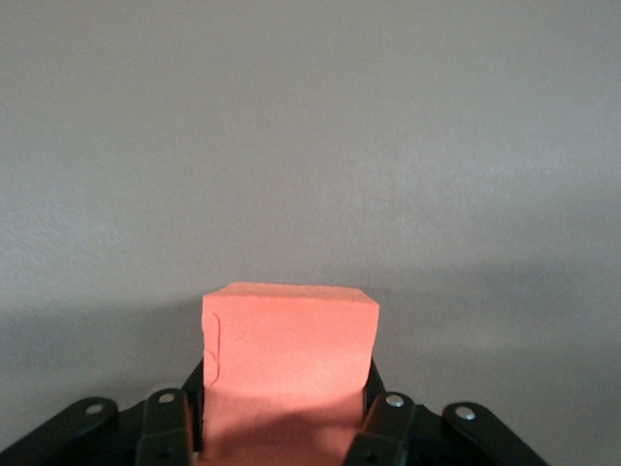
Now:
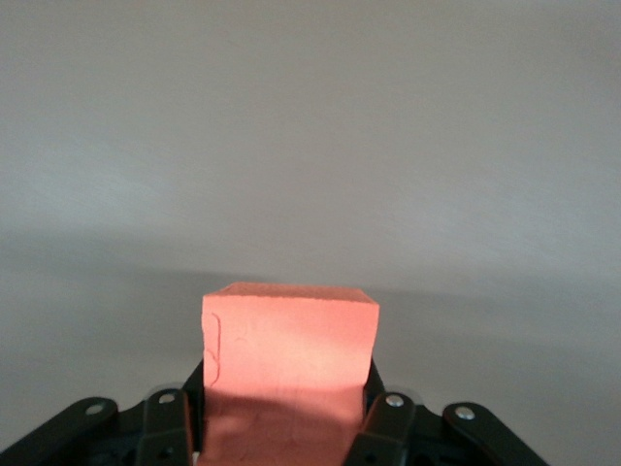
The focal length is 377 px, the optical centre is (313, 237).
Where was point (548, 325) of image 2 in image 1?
[316, 165]
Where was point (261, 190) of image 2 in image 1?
out of view
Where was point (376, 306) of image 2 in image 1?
moved
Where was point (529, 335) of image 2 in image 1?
[289, 184]
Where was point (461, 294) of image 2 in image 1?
[172, 139]
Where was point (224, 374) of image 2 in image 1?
moved
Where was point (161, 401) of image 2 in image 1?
on the gripper
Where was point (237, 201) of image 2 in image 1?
out of view
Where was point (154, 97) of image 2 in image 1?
out of view
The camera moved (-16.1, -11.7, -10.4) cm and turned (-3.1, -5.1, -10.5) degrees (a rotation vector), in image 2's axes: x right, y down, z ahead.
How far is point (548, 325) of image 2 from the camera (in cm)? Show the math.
Match in image 1: (316, 165)
Lens distortion: small
Corrected for the turn = (316, 165) rotated by (3.1, 5.1, 10.5) degrees = (365, 148)
Parallax in x = 365 − 548 = -183 px
Pixels from centre = 365 − 313 = 52 px
Depth = (focal length × move right − pixels from centre × move ahead) / parallax = (377 × (-16.1) − 52 × (-10.4)) / (-183) = (-6069.7 − (-540.8)) / (-183) = -5528.9 / (-183) = 30.2 cm
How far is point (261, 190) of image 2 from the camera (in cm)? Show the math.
Match in image 1: out of view, so can't triangulate
Depth by eye ≈ 29.7 cm
